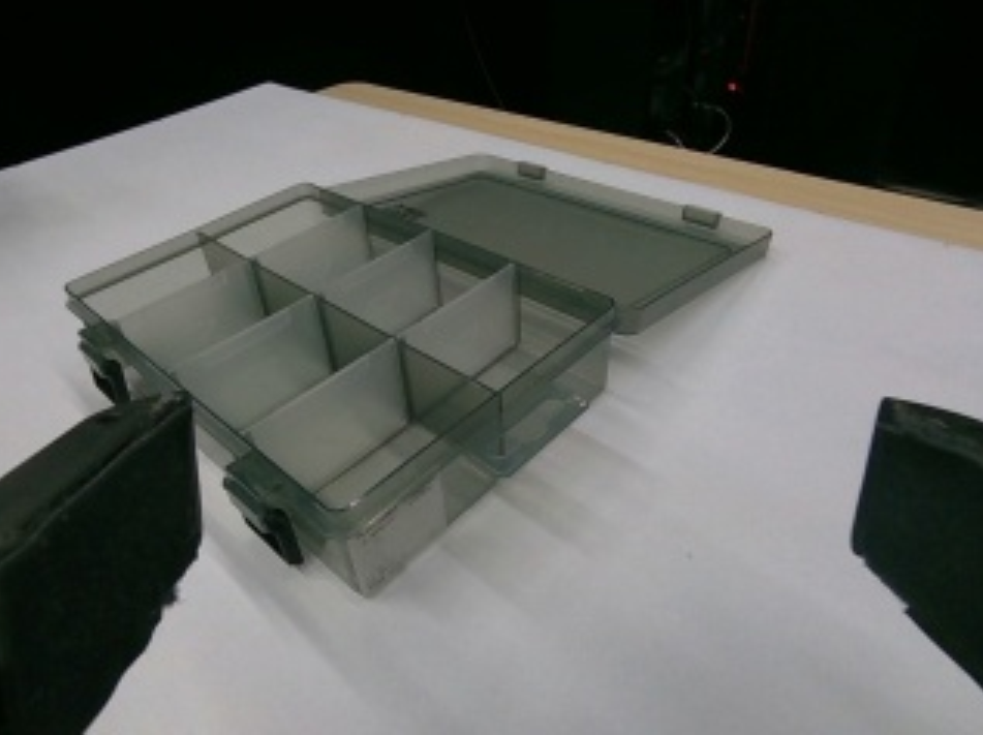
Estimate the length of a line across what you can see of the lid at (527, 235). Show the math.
Real span ≈ 20.7 cm
Edge pixels: (333, 186), (715, 283)
Span in pixels = sqrt((715 - 333)^2 + (283 - 186)^2) = 394 px
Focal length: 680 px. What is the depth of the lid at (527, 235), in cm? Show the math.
Depth = focal length * real span / span in pixels = 680 * 20.7 / 394 = 35.7 cm
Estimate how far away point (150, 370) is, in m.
0.243
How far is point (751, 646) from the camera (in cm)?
18.1
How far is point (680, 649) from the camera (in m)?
0.182
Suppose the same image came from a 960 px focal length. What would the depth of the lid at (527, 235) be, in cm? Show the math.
Depth = focal length * real span / span in pixels = 960 * 20.7 / 394 = 50.4 cm
